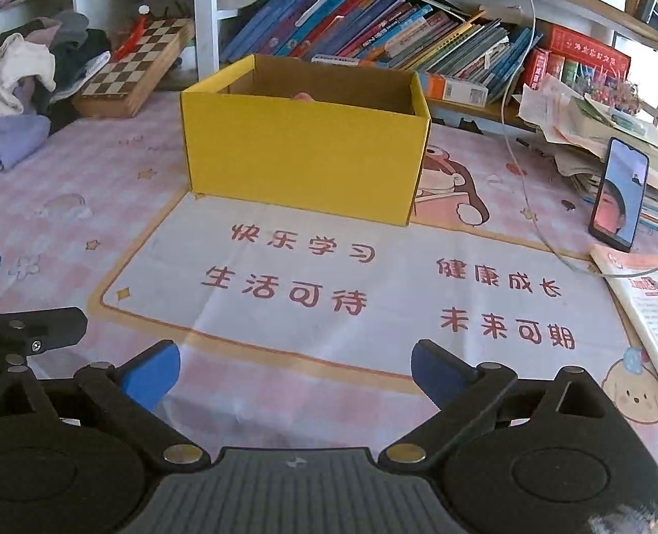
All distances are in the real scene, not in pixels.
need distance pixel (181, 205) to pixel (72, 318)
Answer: ~25.7 centimeters
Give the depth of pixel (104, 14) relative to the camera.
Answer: ~71.7 centimeters
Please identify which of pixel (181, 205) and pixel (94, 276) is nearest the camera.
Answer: pixel (94, 276)
